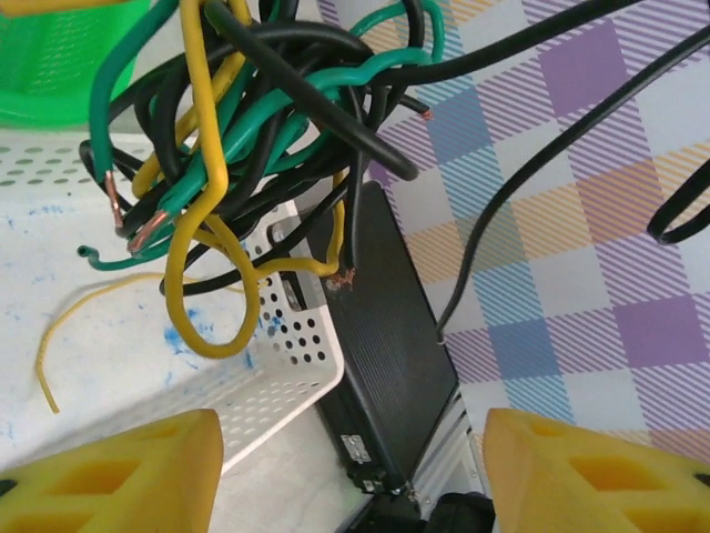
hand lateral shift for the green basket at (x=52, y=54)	Left: 19.8 centimeters.
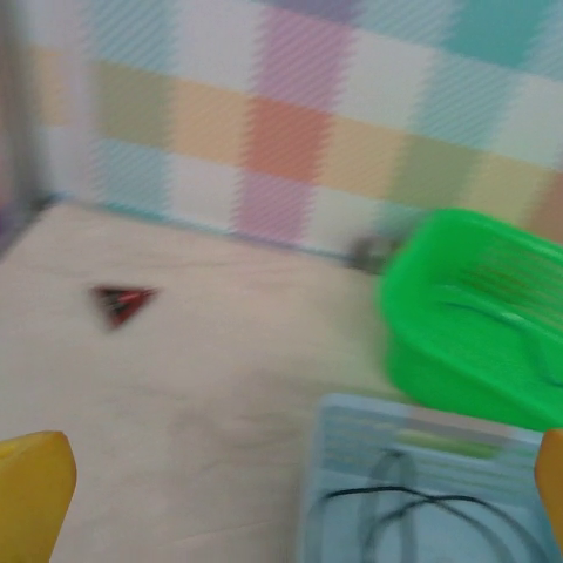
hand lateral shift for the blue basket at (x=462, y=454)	Right: 11.9 centimeters.
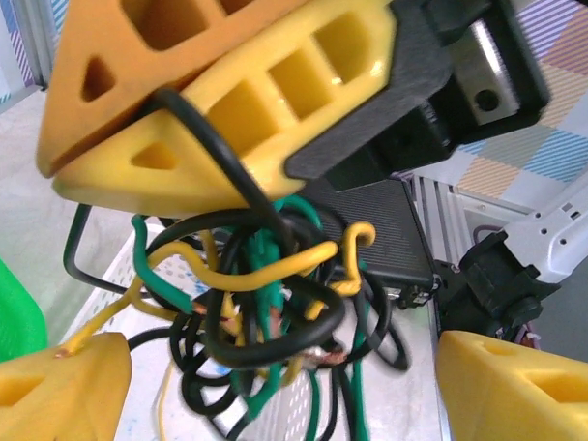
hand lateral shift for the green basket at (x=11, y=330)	Left: 22.7 centimeters.
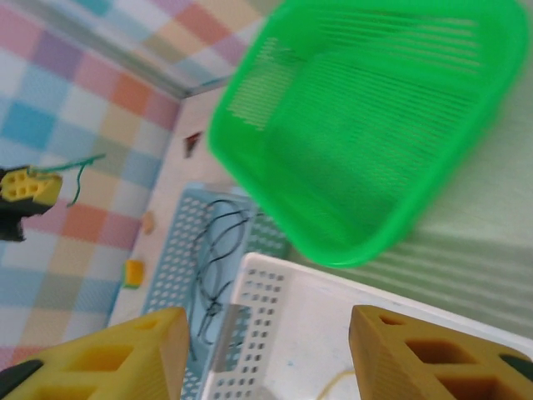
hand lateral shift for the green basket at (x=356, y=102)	Right: 12.4 centimeters.
